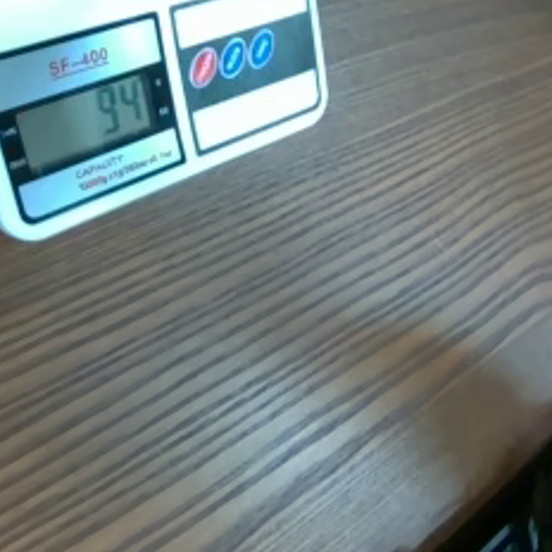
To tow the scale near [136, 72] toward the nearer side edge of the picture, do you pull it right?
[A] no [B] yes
[A] no
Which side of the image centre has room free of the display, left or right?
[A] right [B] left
[A] right
